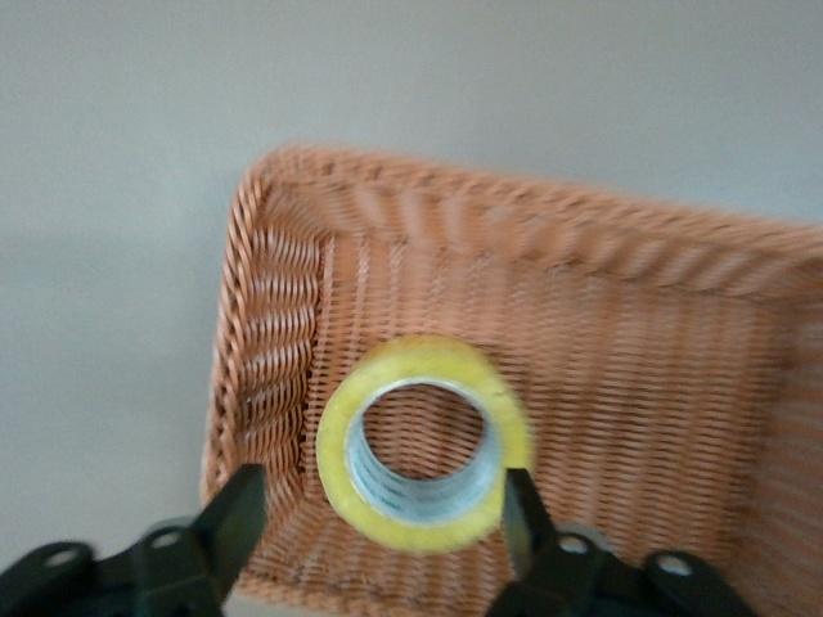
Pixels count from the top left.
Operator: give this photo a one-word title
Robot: tape
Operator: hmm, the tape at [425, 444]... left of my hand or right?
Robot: right
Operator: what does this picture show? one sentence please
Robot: a roll of yellowish tape sits in a brown woven basket on a plain pale surface, with two black gripper fingers reaching in from the bottom.
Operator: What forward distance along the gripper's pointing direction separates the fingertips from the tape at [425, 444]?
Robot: 153 millimeters
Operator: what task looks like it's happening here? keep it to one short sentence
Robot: the gripper seems to be picking up a roll of tape from a basket or placing it there.
